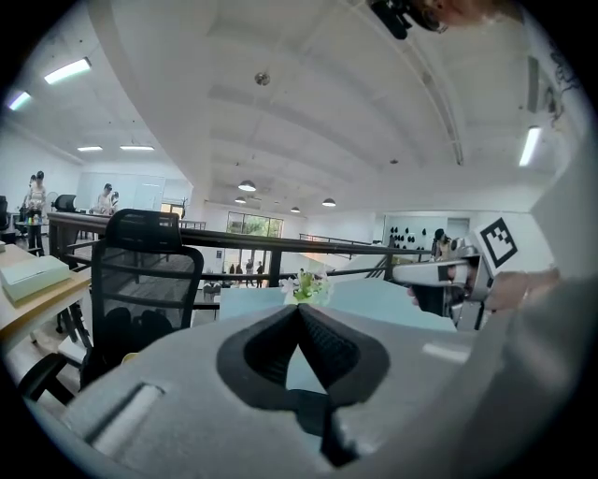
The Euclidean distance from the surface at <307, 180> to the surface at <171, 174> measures 473 cm.
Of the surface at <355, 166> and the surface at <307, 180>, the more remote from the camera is the surface at <307, 180>.
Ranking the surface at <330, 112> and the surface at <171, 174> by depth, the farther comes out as the surface at <171, 174>.
